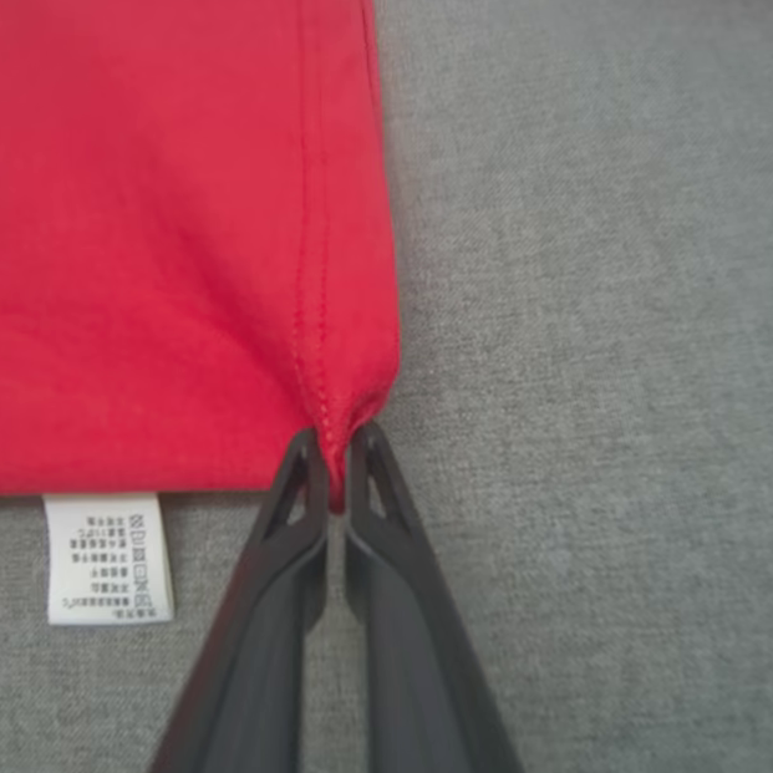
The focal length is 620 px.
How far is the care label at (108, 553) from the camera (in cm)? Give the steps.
Actual size ≈ 2.3 cm
Endpoints: (107, 496), (110, 625)
Size in the image = √((110 - 107)² + (625 - 496)²) = 129 px
Distance from the camera = focal length × actual size / size in the image = 620 × 2.3 / 129 = 11.1 cm
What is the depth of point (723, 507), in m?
0.101
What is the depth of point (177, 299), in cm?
12.9
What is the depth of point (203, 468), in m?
0.115
